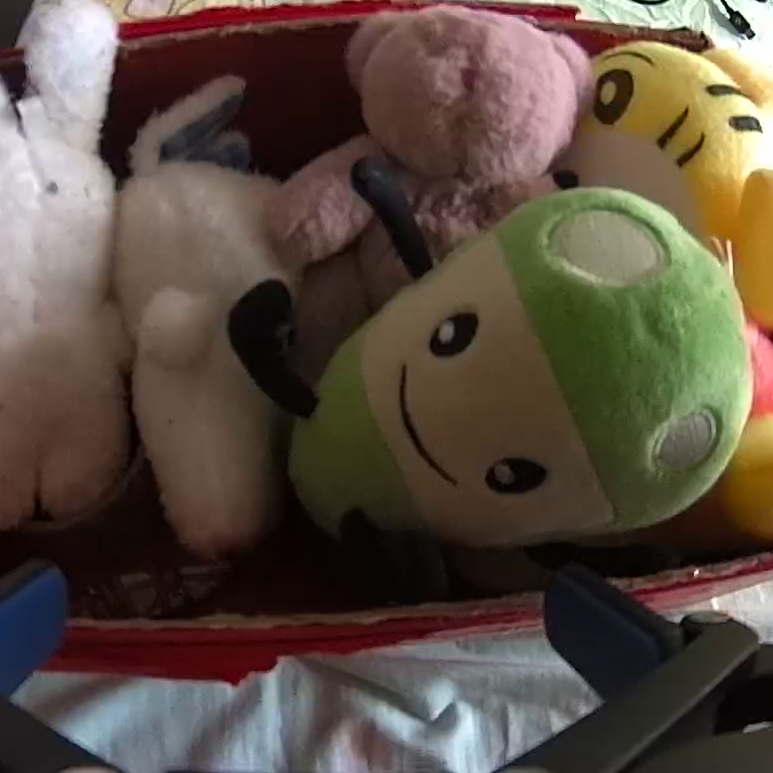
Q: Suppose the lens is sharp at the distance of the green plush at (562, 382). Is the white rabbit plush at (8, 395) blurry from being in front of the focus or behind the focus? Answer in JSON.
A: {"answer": "behind the focus"}
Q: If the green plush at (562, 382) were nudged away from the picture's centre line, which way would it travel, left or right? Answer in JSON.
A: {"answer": "right"}
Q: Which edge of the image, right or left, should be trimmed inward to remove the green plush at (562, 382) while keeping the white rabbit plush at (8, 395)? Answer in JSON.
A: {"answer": "right"}
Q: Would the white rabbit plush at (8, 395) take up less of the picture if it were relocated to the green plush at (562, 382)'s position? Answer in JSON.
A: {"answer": "no"}
